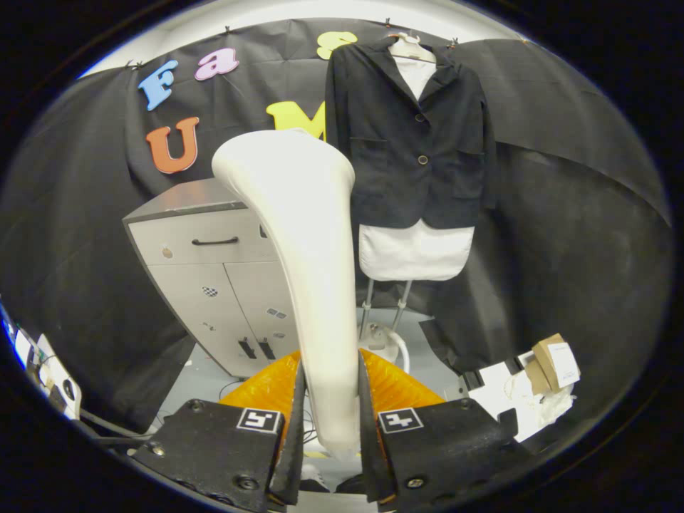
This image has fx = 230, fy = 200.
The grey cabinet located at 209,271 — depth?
The camera is 46.9 centimeters from the grey cabinet located at 209,271.
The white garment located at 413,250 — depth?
The camera is 58.3 centimeters from the white garment located at 413,250.
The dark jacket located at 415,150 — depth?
The camera is 45.8 centimeters from the dark jacket located at 415,150.
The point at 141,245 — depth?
The camera is 38.8 centimeters from the point at 141,245.
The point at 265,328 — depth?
The camera is 60.8 centimeters from the point at 265,328.
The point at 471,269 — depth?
The camera is 107.3 centimeters from the point at 471,269.
